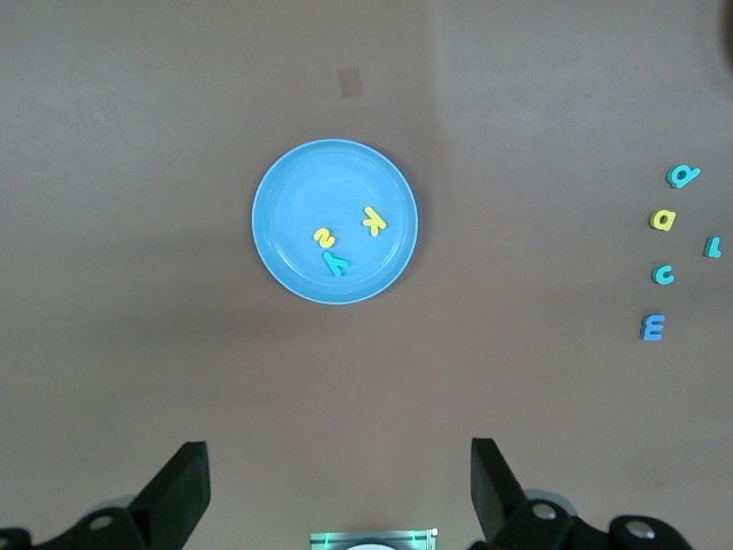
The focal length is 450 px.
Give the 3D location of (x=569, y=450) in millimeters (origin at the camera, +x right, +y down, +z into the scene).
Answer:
(293, 250, 646)

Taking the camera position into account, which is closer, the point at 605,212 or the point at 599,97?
the point at 599,97

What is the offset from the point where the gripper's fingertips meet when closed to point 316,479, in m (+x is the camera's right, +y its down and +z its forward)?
(-0.069, 0.233, 0.490)

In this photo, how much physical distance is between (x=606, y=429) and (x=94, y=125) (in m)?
0.785

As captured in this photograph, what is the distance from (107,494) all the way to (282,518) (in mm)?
264

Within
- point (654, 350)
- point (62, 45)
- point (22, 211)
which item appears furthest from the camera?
point (654, 350)

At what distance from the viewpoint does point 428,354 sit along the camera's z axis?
1.973 ft

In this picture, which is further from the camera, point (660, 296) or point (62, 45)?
point (660, 296)

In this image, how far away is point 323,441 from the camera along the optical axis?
2.088ft

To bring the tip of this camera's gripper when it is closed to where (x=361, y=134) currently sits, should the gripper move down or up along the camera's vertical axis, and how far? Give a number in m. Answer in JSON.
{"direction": "up", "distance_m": 0.234}

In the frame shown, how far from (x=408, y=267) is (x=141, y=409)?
0.424 m

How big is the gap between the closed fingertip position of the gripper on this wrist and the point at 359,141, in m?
0.427

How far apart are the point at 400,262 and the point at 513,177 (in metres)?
0.173

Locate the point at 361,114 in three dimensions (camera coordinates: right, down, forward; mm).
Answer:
(-10, -194, 519)

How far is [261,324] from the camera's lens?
0.588m

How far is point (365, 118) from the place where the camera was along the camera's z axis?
52.0 cm

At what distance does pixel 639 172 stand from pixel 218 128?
512 millimetres

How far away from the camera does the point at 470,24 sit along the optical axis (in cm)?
49.4

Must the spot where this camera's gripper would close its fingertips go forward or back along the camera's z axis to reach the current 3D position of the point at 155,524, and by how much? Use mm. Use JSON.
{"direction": "back", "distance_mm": 50}

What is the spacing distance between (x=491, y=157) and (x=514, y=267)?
0.142 m

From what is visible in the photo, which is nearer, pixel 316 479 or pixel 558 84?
pixel 558 84

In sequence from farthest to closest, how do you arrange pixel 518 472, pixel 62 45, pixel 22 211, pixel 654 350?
1. pixel 518 472
2. pixel 654 350
3. pixel 22 211
4. pixel 62 45

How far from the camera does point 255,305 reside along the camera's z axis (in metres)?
0.581

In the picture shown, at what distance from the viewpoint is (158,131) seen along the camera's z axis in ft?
1.710

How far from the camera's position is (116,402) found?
0.617 m

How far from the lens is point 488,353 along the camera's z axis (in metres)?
0.602

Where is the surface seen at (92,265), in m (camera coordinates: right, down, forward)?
(-0.356, -0.019, 0.564)
